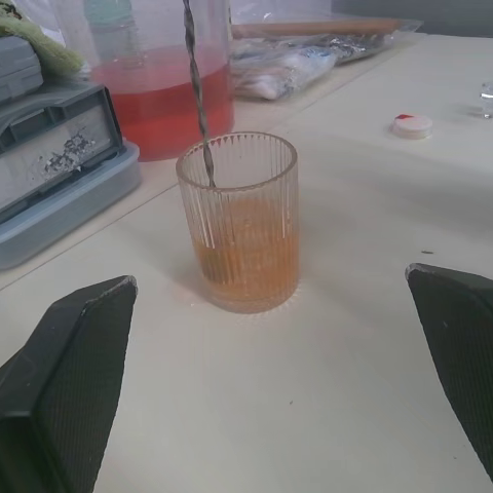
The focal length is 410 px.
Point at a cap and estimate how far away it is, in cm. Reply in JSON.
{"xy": [410, 124], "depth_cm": 40.7}
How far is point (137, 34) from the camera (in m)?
0.357
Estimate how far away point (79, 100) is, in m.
0.343
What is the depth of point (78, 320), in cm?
7.1
